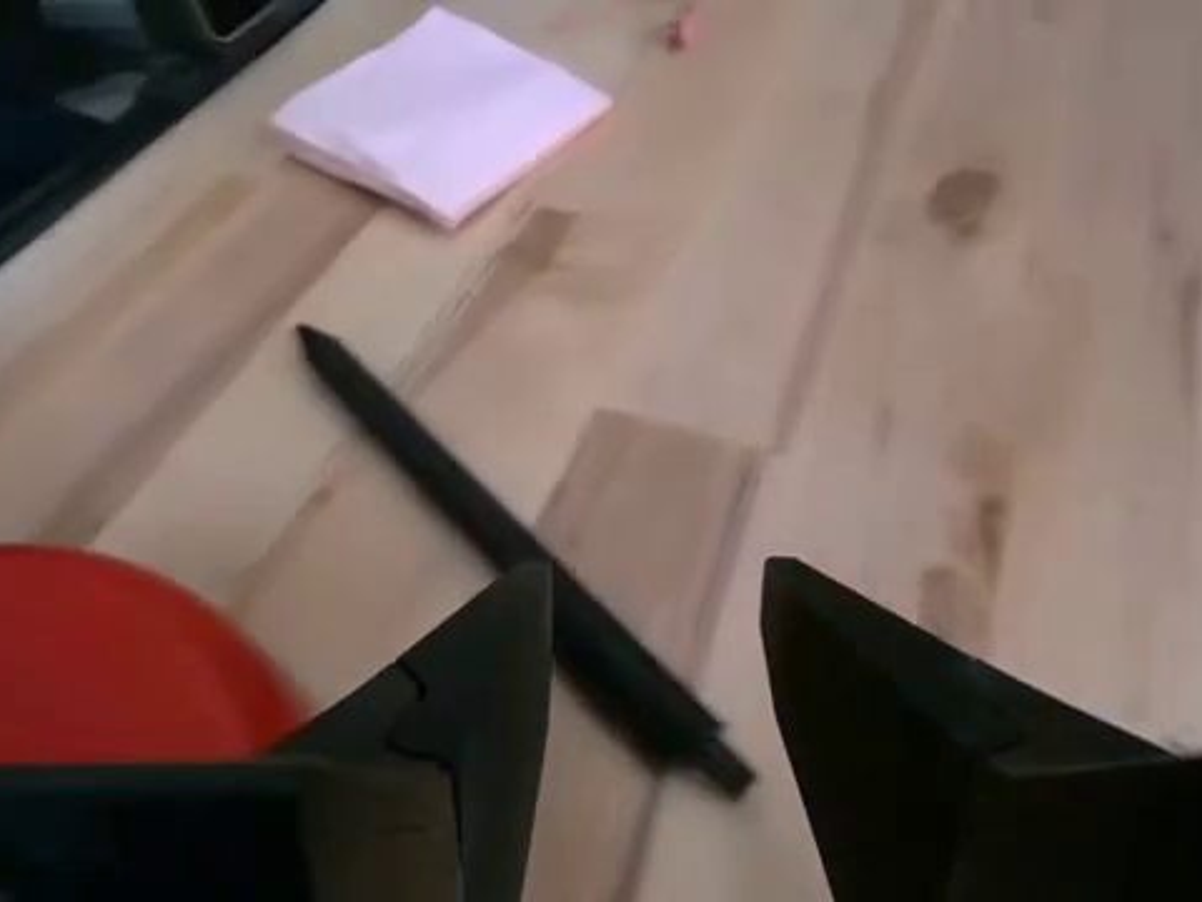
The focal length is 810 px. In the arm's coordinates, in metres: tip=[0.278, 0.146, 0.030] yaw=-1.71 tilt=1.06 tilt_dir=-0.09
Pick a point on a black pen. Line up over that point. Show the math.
Black pen: pixel (639, 697)
Spot straight below the gripper: (674, 698)
Error right in the picture ≈ -0.006 m
Error up in the picture ≈ 0.000 m
Picture right, in the arm's axes = (cos(yaw), sin(yaw)) = (cos(-1.71), sin(-1.71)) = (-0.139, -0.990)
Picture up, in the arm's axes = (-sin(yaw), cos(yaw)) = (0.990, -0.139)
Move = error right × picture right + error up × picture up = -0.006 × (-0.139, -0.990) + 0.000 × (0.990, -0.139) = (0.001, 0.006) m
Target = tip + move = (0.278, 0.146) + (0.001, 0.006) = (0.279, 0.152) m
Length of the move = √(0.001² + 0.006²) = 0.006 m
Lined up before moving (within 0.02 m)? 0.006 < 0.02, so yes
